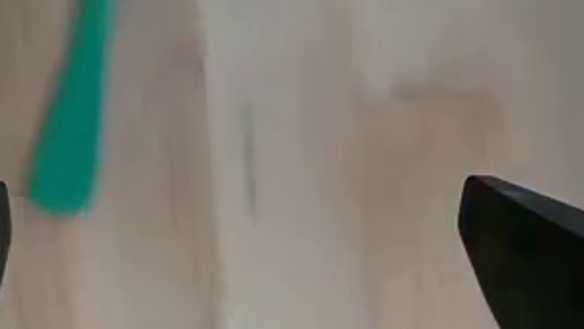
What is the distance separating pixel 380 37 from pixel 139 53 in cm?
7.2

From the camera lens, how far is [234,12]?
185 mm

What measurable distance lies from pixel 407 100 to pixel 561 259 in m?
0.10

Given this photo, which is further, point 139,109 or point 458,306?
point 458,306

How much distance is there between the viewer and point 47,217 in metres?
0.18

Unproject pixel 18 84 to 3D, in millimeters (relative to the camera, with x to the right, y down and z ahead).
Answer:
(-81, -23, 176)

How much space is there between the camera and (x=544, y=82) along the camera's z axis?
7.91 inches

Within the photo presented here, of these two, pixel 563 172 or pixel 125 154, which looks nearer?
pixel 125 154

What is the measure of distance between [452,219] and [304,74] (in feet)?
0.20

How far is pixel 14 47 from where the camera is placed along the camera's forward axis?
0.575ft

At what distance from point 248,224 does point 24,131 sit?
0.236 ft

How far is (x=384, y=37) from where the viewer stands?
192 mm

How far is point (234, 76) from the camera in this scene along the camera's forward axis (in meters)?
0.19

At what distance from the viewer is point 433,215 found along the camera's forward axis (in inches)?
7.83

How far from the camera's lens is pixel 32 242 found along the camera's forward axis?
0.595ft

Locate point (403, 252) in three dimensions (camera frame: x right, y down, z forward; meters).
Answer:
(0.032, 0.025, 0.199)

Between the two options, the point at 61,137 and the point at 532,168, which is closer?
the point at 61,137

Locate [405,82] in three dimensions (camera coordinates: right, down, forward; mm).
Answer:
(33, -25, 194)

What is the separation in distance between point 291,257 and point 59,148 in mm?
76

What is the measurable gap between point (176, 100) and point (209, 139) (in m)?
0.01

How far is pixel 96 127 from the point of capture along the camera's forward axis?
0.594 feet
